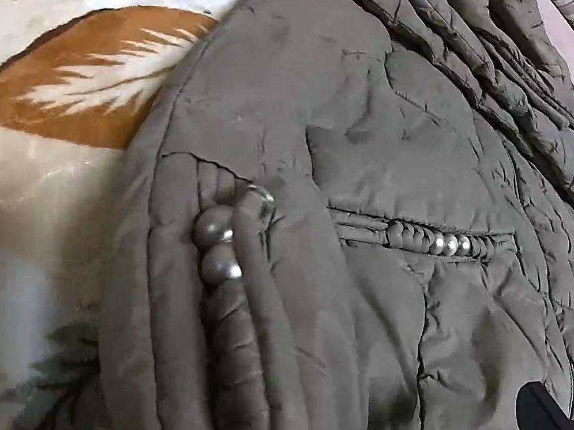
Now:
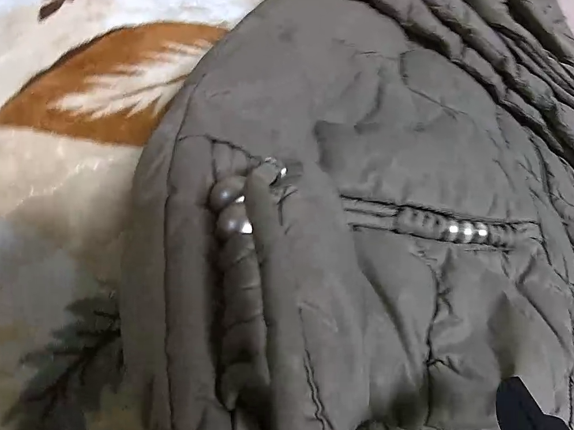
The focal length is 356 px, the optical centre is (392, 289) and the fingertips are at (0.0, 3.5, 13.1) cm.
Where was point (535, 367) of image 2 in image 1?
[515, 377]
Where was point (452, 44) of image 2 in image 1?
[435, 47]
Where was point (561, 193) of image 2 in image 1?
[531, 199]
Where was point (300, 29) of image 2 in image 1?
[289, 26]
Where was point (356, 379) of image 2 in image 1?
[353, 415]
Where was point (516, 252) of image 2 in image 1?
[494, 264]
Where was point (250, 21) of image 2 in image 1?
[237, 15]
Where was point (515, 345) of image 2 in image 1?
[498, 358]
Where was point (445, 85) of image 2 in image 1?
[427, 89]
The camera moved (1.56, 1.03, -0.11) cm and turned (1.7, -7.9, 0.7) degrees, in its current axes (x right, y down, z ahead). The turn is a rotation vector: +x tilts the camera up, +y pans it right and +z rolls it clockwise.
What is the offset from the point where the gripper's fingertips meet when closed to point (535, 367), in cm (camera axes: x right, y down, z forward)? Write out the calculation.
Same point in image 1: (515, 377)
Lens distortion: large, but it has little effect on this depth
Corrected for the turn = (515, 377) rotated by (-1.7, 7.9, -0.7) degrees = (576, 392)
Parallax in x = 576 - 535 = 41 px
Pixels from centre = 576 - 392 = 184 px
Depth = (focal length · move right - pixels from centre · move ahead) / parallax = (356 · 1.56 - 184 · (-0.11)) / 41 = (555.36 - (-20.24)) / 41 = 575.6 / 41 = 14.0 cm
Right of the camera ≈ 6.1 cm
Down from the camera ≈ 3.3 cm
Offset = (right, down, depth) - fingertips = (6.1, 3.3, 14.0) - (0.0, 3.5, 13.1) = (6.1, -0.2, 0.9) cm
Would the fingertips close on that exact spot? no
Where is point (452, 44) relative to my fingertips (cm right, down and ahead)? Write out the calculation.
Same point in image 1: (435, 47)
Lens distortion: too large to triangulate
Depth by eye ≈ 23.6 cm
Right of the camera ≈ 4.9 cm
Down from the camera ≈ -19.9 cm
Offset = (right, down, depth) - fingertips = (4.9, -19.9, 23.6) - (0.0, 3.5, 13.1) = (4.9, -23.4, 10.5) cm
Would the fingertips close on that exact spot? no
